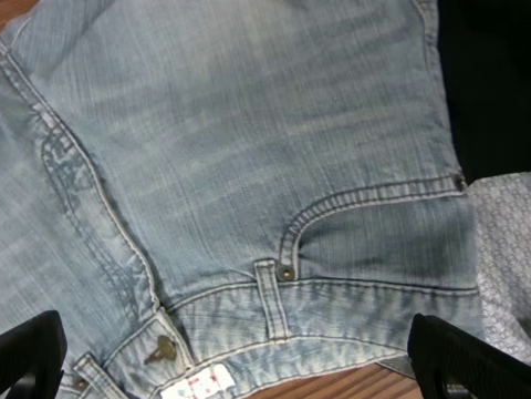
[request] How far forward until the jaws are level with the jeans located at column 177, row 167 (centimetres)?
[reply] 16.8 cm forward.
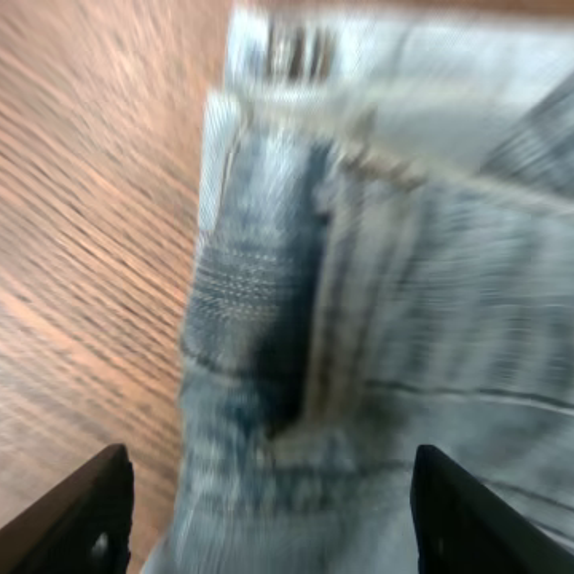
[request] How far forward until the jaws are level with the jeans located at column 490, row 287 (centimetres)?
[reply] 3.2 cm forward.
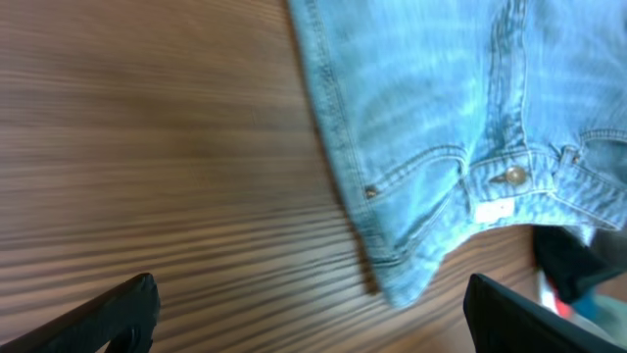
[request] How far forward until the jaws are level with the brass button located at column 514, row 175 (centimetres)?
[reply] 19.0 cm forward.
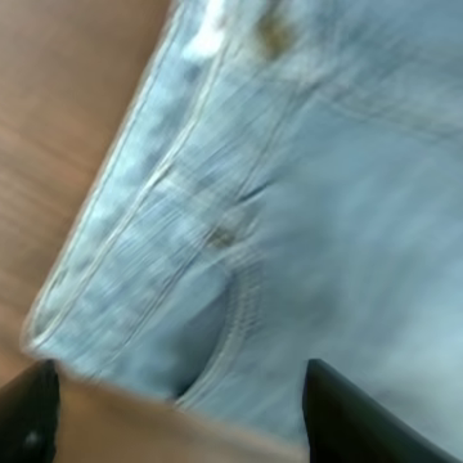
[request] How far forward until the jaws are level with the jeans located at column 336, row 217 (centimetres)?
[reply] 14.0 cm forward.
